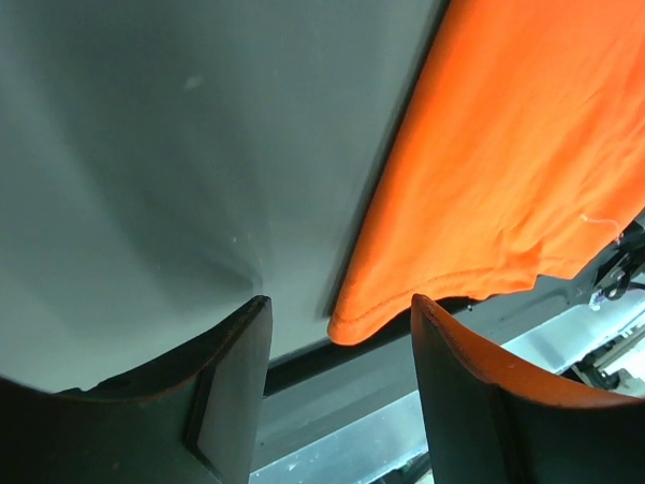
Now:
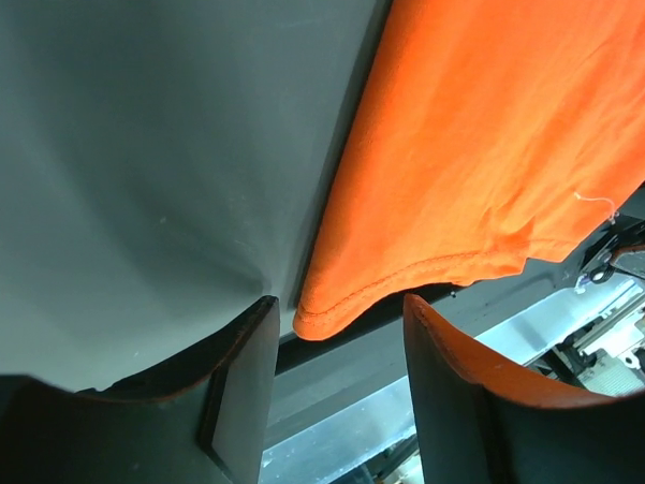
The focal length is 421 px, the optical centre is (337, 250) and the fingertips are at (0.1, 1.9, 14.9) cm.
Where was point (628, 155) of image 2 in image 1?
[630, 180]
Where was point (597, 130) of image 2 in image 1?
[596, 161]
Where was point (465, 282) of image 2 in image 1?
[480, 296]
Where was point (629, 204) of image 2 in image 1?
[637, 225]
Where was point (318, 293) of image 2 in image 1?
[351, 302]
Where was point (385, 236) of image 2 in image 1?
[410, 253]
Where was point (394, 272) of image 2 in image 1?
[417, 285]
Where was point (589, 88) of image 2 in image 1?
[587, 127]
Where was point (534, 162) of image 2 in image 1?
[542, 189]
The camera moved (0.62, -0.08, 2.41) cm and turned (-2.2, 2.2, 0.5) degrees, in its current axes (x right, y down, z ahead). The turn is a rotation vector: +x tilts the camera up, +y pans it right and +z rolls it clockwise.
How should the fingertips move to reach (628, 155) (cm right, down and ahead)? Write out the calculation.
Same point in image 1: (630, 180)
Lens distortion: small
Without the rotation = (630, 180) rotated by (2.2, -2.2, -0.5) degrees = (608, 163)
Disparity in x = 608 − 628 = -20 px
Pixels from centre = 608 − 337 = 271 px
Depth = (focal length × move right − pixels from centre × move ahead) ÷ disparity = (421 × 0.62 − 271 × 2.41) ÷ (-20) = (261.02 − 653.11) ÷ (-20) = -392.09 ÷ (-20) = 19.6 cm
Right of the camera ≈ 13.8 cm
Down from the camera ≈ -4.5 cm
From the fingertips = (right, down, depth) − fingertips = (13.8, -4.5, 19.6) − (0.1, 1.9, 14.9) = (13.7, -6.4, 4.7) cm
Between the fingers? no
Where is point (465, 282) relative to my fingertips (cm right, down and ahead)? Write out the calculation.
Same point in image 1: (480, 296)
Lens distortion: small
Without the rotation = (480, 296) rotated by (2.2, -2.2, -0.5) degrees = (462, 278)
Disparity in y = 278 − 282 = -4 px, too small to triangulate
Depth ≈ 21.4 cm
Right of the camera = (x − centre x) × depth ÷ focal length = (465 − 337) × 21.4 ÷ 421 = 6.5 cm
Down from the camera = (y − centre y) × depth ÷ focal length = (282 − 250) × 21.4 ÷ 421 = 1.6 cm
From the fingertips = (right, down, depth) − fingertips = (6.5, 1.6, 21.4) − (0.1, 1.9, 14.9) = (6.4, -0.3, 6.5) cm
Between the fingers? no
